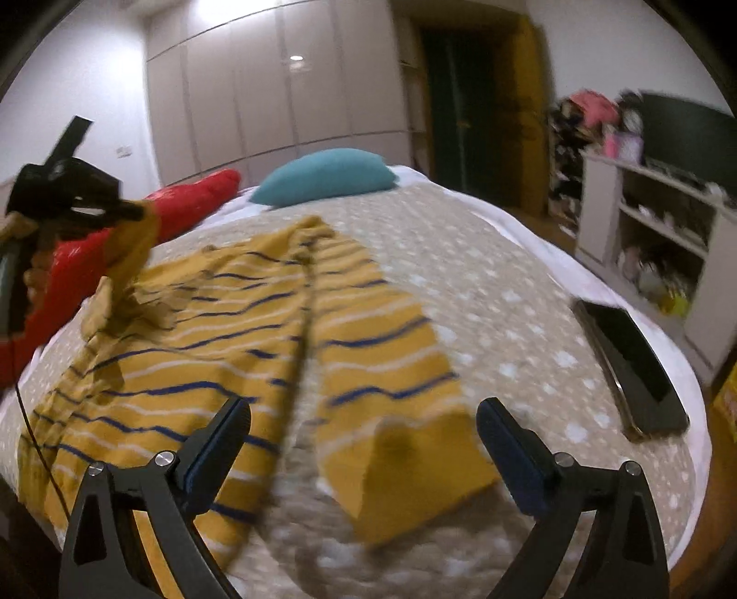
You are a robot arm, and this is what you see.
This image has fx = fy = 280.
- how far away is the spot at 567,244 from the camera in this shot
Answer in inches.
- 60.3 in.
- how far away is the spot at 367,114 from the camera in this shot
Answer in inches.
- 65.3 in.
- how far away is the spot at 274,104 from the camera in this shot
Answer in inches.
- 59.6 in.
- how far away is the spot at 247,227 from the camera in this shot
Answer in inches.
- 20.7 in.
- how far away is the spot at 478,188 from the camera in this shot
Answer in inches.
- 107.7 in.
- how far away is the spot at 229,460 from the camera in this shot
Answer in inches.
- 3.4 in.
